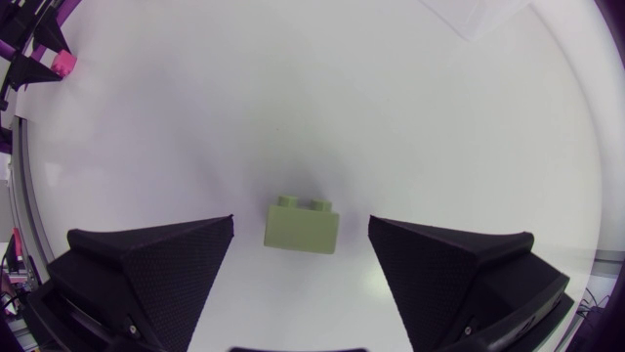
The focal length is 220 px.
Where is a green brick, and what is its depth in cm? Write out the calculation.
Location: (303, 229)
Edge pixels: (267, 220), (337, 228)
Size in pixels = √((337 - 267)² + (228 - 220)²) = 70 px
True size ≈ 3.0 cm
Distance from the camera = focal length · true size / size in pixels = 220 · 3.0 / 70 = 9.4 cm
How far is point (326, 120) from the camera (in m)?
0.131
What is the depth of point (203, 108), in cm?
13.2
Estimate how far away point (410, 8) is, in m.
0.145
